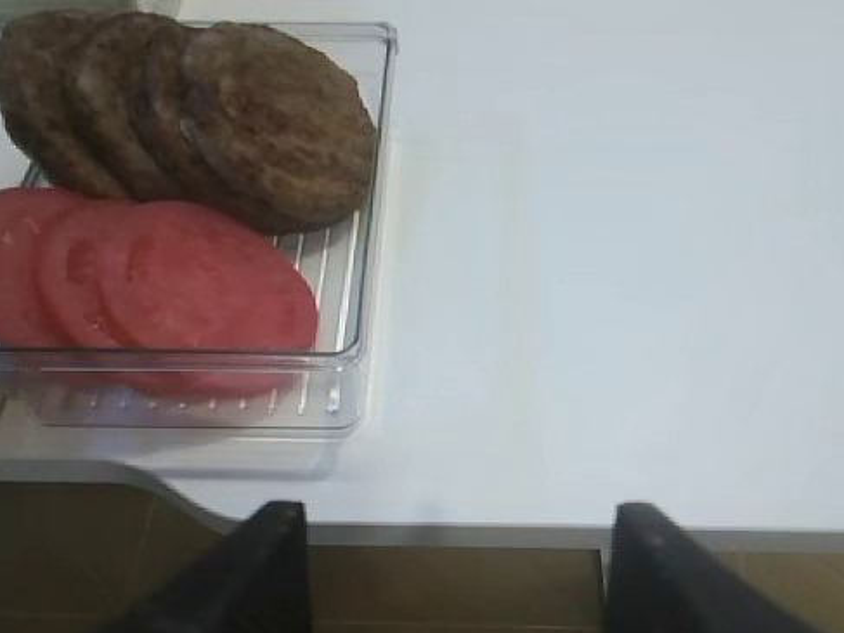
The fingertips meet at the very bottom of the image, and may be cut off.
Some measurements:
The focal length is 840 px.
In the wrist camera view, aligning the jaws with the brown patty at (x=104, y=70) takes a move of 13.7 centimeters left and 6.8 centimeters up.
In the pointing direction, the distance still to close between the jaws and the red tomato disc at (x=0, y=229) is 19.2 centimeters.
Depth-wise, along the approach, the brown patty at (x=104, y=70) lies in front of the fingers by 25.5 centimeters.
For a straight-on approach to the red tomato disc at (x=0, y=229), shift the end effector 15.6 centimeters left and 1.8 centimeters up.
